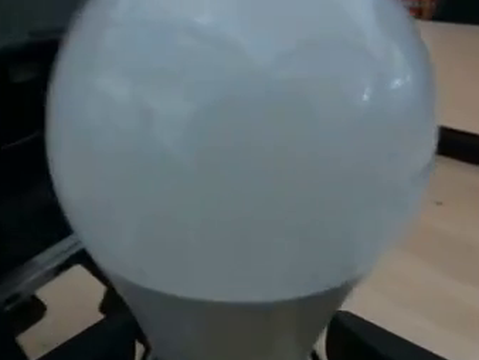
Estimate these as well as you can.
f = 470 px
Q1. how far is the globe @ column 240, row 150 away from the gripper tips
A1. 6.3 cm

